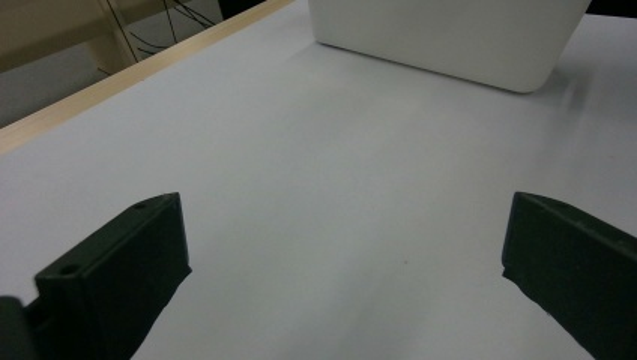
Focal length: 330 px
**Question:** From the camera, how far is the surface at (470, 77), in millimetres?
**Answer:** That's 326 mm.

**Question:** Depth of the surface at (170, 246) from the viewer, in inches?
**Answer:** The surface at (170, 246) sits about 2.9 in away.

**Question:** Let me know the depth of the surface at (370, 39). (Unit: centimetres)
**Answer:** About 36.2 cm from the camera.

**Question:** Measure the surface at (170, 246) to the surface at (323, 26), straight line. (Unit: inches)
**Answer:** Around 14.6 in.

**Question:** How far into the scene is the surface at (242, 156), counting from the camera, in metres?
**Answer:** Approximately 0.279 m.

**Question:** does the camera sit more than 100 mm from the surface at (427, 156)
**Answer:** yes

